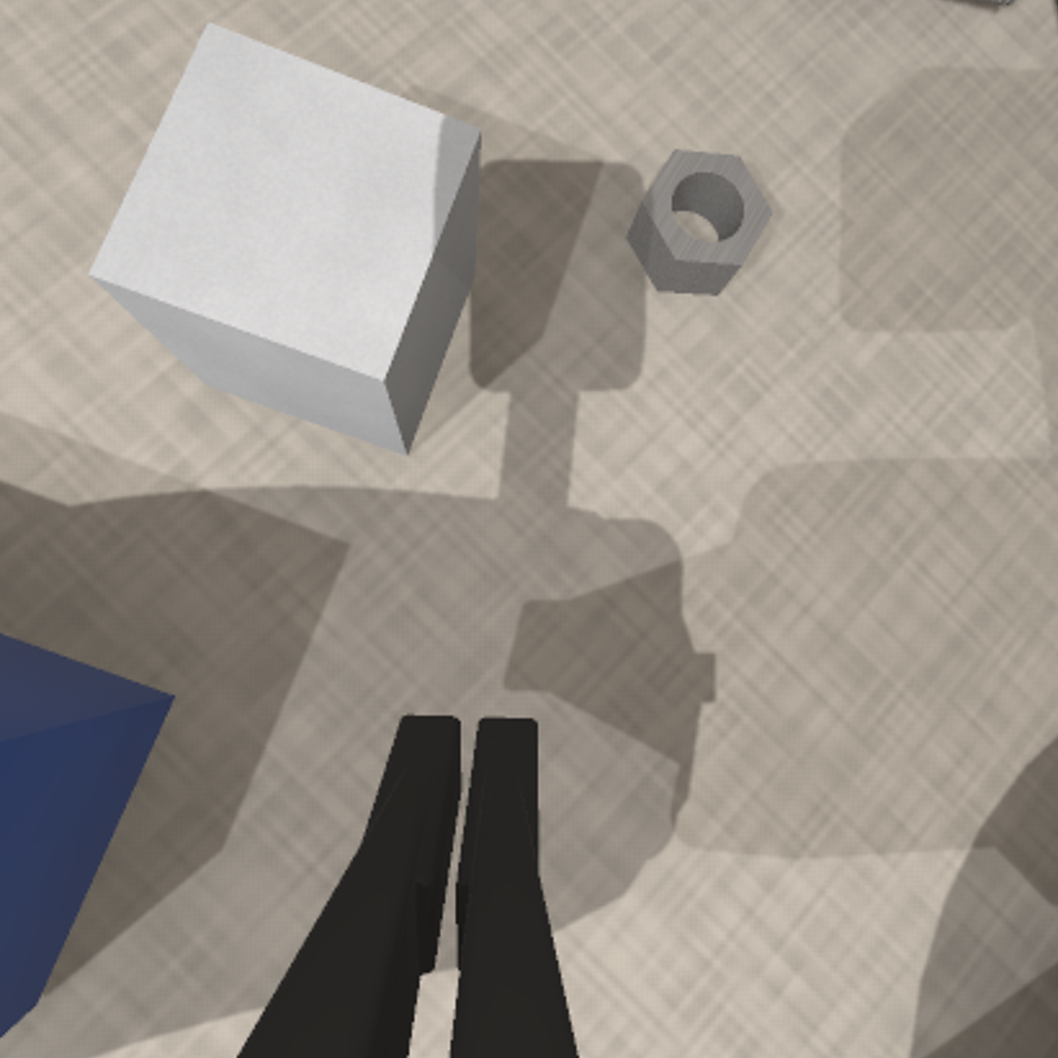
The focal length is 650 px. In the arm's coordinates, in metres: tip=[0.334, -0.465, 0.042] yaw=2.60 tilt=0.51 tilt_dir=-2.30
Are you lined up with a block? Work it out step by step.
Block: at (299, 238)
Spot straight below the gripper: (467, 725)
Error right in the picture ≈ -0.029 m
Error up in the picture ≈ 0.078 m
Picture right, in the arm's axes = (cos(yaw), sin(yaw)) = (cos(2.60), sin(2.60)) = (-0.857, 0.516)
Picture up, in the arm's axes = (-sin(yaw), cos(yaw)) = (-0.516, -0.857)
Move = error right × picture right + error up × picture up = -0.029 × (-0.857, 0.516) + 0.078 × (-0.516, -0.857) = (-0.015, -0.082) m
New position = tip + move = (0.334, -0.465) + (-0.015, -0.082) = (0.319, -0.547) m
Distance to move = √((-0.015)² + (-0.082)²) = 0.083 m
Lined up (within 0.02 m)? 0.083 ≥ 0.02, so no
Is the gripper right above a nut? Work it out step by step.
Nut: at (714, 202)
Spot straight below the gripper: (467, 725)
Error right in the picture ≈ 0.052 m
Error up in the picture ≈ 0.120 m
Picture right, in the arm's axes = (cos(yaw), sin(yaw)) = (cos(2.60), sin(2.60)) = (-0.857, 0.516)
Picture up, in the arm's axes = (-sin(yaw), cos(yaw)) = (-0.516, -0.857)
Move = error right × picture right + error up × picture up = 0.052 × (-0.857, 0.516) + 0.120 × (-0.516, -0.857) = (-0.106, -0.076) m
New position = tip + move = (0.334, -0.465) + (-0.106, -0.076) = (0.228, -0.541) m
Distance to move = √((-0.106)² + (-0.076)²) = 0.130 m
Lined up (within 0.02 m)? 0.130 ≥ 0.02, so no
